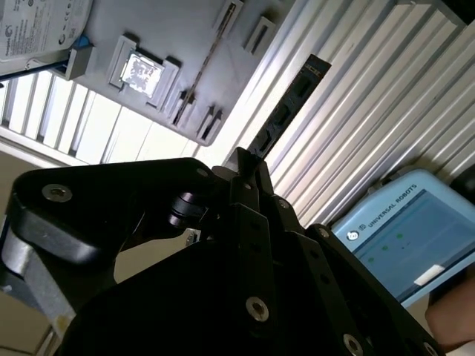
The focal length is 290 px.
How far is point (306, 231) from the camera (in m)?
0.118
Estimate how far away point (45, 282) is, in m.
0.065
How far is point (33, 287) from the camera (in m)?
0.069
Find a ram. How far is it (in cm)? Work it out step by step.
Location: (287, 104)
Edges: (256, 155), (321, 59)
Size in pixels = sqrt((321 - 256)^2 + (155 - 59)^2) = 116 px
Physical size: about 5.4 cm
Depth = focal length * physical size / size in pixels = 290 * 5.4 / 116 = 13.5 cm
